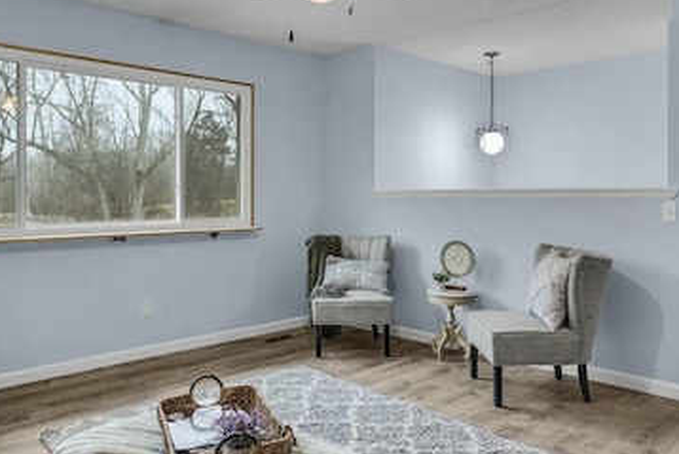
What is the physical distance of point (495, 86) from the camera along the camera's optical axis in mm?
6593

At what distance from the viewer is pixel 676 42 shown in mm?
3366

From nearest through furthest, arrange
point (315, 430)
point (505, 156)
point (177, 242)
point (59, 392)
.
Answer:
point (315, 430) < point (59, 392) < point (177, 242) < point (505, 156)

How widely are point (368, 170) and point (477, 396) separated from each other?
227 cm

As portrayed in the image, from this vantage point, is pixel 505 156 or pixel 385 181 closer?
pixel 385 181

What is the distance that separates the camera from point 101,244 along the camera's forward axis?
4.07 m

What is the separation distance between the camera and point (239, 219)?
16.1 feet

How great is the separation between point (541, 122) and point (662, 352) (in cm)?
333

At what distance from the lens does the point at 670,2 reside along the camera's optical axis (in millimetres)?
3701

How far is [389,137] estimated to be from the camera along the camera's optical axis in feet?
17.4

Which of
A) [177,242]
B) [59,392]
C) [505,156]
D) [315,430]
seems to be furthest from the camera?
[505,156]

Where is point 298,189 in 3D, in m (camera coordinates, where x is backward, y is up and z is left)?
(-5.29, 0.35, 0.37)

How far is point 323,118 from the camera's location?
5458 mm

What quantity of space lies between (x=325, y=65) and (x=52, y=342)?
3.28 metres

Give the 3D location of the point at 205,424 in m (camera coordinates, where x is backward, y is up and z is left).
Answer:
(-1.88, -0.63, 0.43)

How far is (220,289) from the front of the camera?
4749mm

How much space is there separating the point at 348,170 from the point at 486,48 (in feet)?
5.53

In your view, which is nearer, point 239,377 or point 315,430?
point 315,430

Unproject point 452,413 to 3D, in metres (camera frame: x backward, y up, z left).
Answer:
(-3.27, -1.03, -0.63)

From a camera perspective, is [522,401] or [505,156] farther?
[505,156]

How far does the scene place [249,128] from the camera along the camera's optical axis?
487 cm

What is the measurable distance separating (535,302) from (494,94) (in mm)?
3623

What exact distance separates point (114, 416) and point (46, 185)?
64.8 inches
